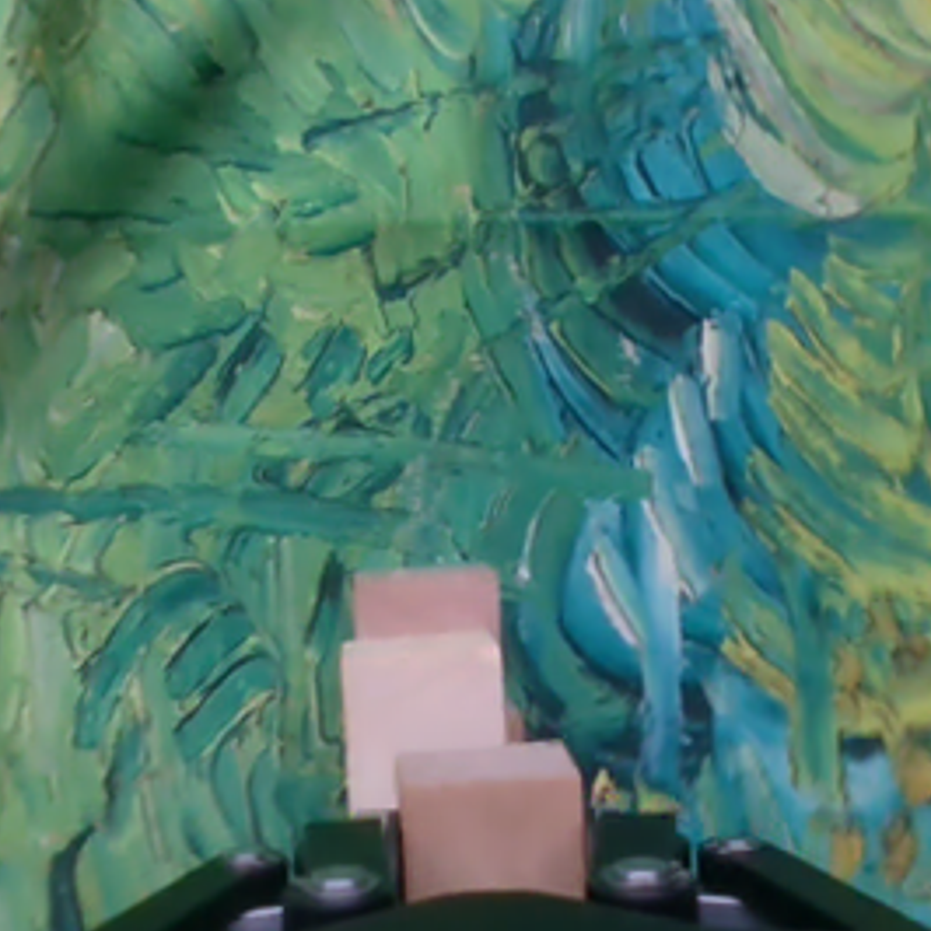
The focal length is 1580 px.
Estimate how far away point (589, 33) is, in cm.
36.1
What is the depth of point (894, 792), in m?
0.36
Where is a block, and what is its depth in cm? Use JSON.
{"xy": [425, 684], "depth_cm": 29.1}
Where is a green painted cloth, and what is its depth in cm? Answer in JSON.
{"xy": [698, 201], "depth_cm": 36.4}
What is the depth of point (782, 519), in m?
0.36
